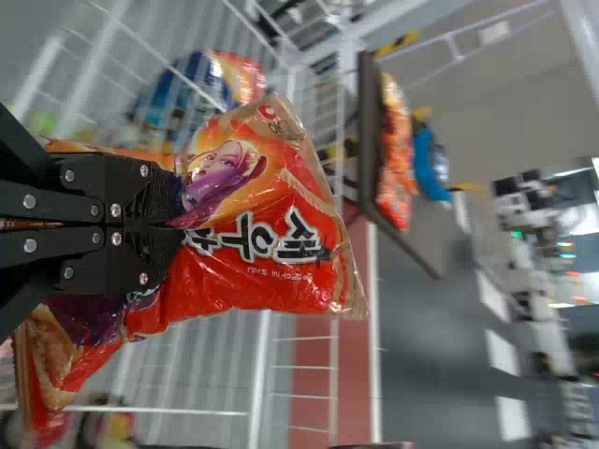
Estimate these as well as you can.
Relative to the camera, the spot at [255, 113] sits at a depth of 0.19 metres.
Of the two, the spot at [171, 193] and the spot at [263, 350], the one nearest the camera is the spot at [171, 193].
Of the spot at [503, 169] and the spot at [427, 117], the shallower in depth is the spot at [427, 117].
